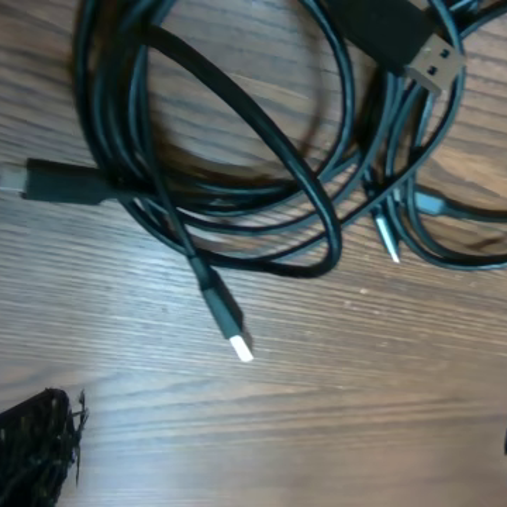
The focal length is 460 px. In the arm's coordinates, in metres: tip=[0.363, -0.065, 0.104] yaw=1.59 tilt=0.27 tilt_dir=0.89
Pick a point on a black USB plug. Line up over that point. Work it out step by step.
Black USB plug: at (389, 28)
Going straight down, the gripper lands at: (238, 175)
Offset right in the image ≈ 0.041 m
Offset up in the image ≈ 0.059 m
Image right, in the arm's axes = (cos(yaw), sin(yaw)) = (cos(1.59), sin(1.59)) = (-0.019, 1.000)
Image up, in the arm's axes = (-sin(yaw), cos(yaw)) = (-1.000, -0.019)
Move = offset right × image right + offset up × image up = 0.041 × (-0.019, 1.000) + 0.059 × (-1.000, -0.019) = (-0.060, 0.040) m
Goal = tip + move = (0.363, -0.065) + (-0.060, 0.040) = (0.303, -0.025) m
Distance to move = √((-0.060)² + 0.040²) = 0.072 m
Already lined up (within 0.02 m)? 0.072 ≥ 0.02, so no
